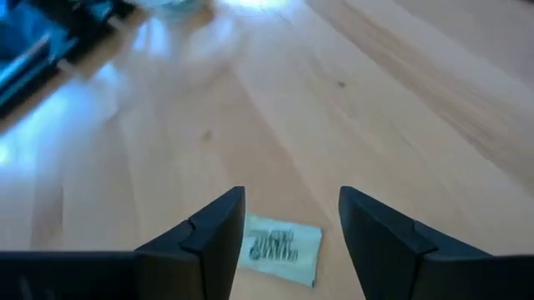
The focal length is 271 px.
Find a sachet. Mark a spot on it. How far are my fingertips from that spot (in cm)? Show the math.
Where the fingertips would meet: at (294, 199), depth ~ 11.0 cm
Sachet: at (279, 249), depth ~ 17.8 cm
Ahead = object depth - fingertip depth = 17.8 - 11.0 = 6.8 cm
Right of the fingertips ~ -0.3 cm
Down from the fingertips ~ 4.5 cm
Total distance = sqrt(ahead**2 + right**2 + down**2) = sqrt(6.8**2 + (-0.3)**2 + 4.5**2) = 8.2 cm
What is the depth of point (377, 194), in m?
0.169
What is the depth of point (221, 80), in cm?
28.4
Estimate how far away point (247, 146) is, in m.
0.230
